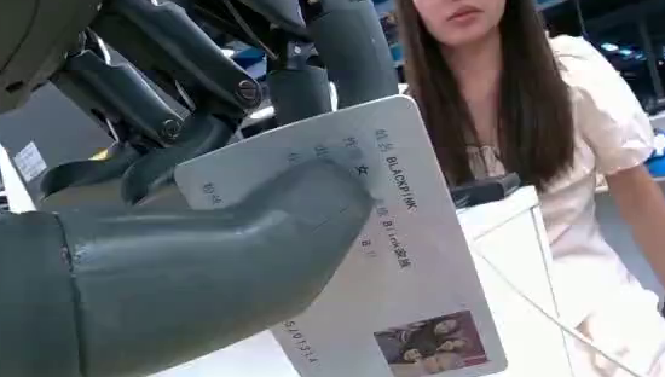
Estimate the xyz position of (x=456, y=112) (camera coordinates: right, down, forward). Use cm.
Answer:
(17.4, -10.7, 74.7)

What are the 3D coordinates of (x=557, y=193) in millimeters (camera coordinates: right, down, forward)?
(317, 7, 747)

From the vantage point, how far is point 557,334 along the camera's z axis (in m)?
0.45

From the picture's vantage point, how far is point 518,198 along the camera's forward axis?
43.9 centimetres

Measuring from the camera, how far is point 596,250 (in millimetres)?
778

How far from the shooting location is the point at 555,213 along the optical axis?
2.475 feet

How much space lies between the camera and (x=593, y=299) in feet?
2.50

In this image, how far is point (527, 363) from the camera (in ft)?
1.33

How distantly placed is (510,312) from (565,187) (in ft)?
1.32

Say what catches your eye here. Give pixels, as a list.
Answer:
- card [376, 260]

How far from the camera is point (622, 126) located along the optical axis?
0.72 m

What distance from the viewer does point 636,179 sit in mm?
742
